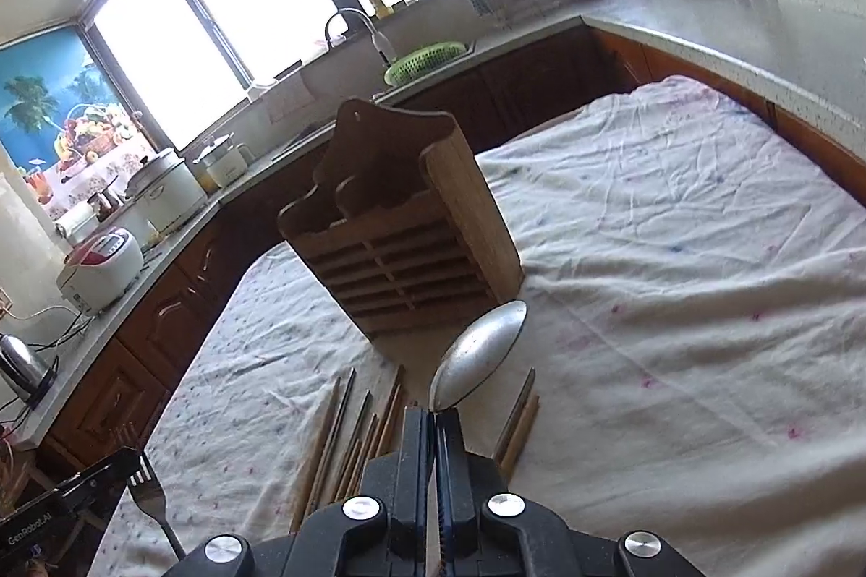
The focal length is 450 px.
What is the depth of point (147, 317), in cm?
113.4
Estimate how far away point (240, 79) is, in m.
1.885
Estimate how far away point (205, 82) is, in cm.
191.5
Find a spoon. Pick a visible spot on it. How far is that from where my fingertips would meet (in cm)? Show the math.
Where the fingertips would meet: at (428, 427), depth ≈ 12.9 cm
Spoon: at (477, 347), depth ≈ 12.0 cm
Ahead = object depth - fingertip depth = 12.0 - 12.9 = -0.9 cm
Right of the fingertips ≈ 1.3 cm
Down from the fingertips ≈ -2.5 cm
Distance = √(ahead² + right² + down²) = √((-0.9)² + 1.3² + (-2.5)²) = 3.0 cm
